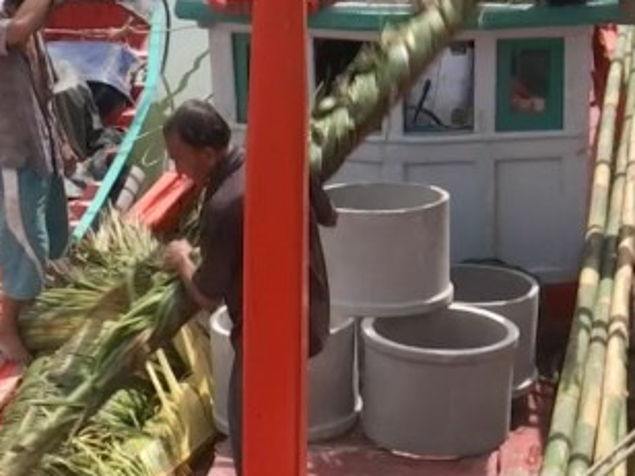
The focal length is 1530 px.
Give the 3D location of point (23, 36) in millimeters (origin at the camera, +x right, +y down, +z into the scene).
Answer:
(-1107, -761, 5773)

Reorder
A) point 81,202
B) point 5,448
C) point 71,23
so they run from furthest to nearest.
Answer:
1. point 71,23
2. point 81,202
3. point 5,448

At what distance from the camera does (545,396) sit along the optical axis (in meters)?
6.38

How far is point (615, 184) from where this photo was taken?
7.68 meters

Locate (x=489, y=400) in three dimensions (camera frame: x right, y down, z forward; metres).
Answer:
(0.63, 0.60, 5.67)

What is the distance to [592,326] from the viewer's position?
613 centimetres

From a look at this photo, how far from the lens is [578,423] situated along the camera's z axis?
5.45m

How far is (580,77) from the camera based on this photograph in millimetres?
6478

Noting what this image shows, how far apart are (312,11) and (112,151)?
10.7 feet

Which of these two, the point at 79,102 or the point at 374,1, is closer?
the point at 374,1

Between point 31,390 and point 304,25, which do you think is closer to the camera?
point 304,25

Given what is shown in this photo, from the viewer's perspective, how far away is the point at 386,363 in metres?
5.64

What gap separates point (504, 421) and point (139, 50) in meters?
6.04

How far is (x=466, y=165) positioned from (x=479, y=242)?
1.18 ft

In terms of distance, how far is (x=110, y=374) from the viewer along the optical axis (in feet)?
16.5

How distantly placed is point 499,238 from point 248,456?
3.99 m

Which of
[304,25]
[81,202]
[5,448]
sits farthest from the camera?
[81,202]

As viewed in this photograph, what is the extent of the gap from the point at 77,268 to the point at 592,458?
2438mm

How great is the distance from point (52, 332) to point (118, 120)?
4.09 m

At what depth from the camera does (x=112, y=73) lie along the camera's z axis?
10261 mm

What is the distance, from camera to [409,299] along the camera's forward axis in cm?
580

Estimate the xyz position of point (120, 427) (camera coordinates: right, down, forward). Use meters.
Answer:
(-0.75, 0.72, 5.79)

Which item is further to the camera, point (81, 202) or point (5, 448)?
point (81, 202)
